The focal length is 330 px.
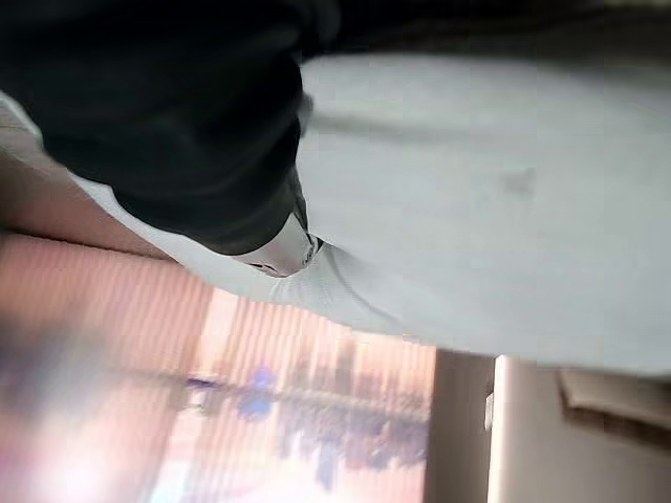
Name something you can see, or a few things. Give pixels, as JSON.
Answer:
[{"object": "cloth", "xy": [493, 210]}]

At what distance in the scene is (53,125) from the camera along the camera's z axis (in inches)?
5.50
